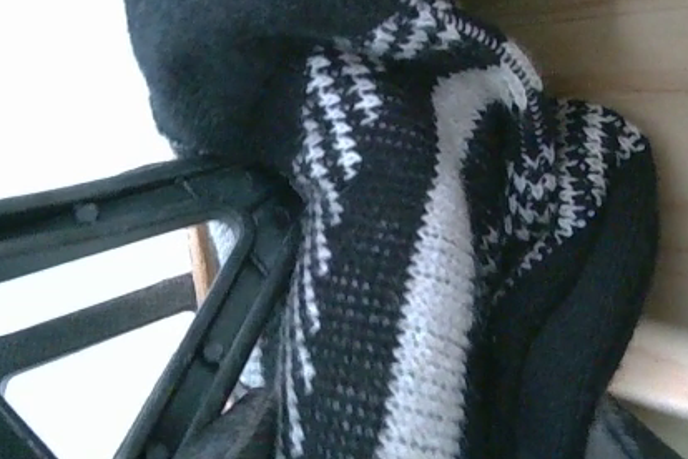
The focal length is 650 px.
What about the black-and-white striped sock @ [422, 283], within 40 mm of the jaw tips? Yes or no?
yes
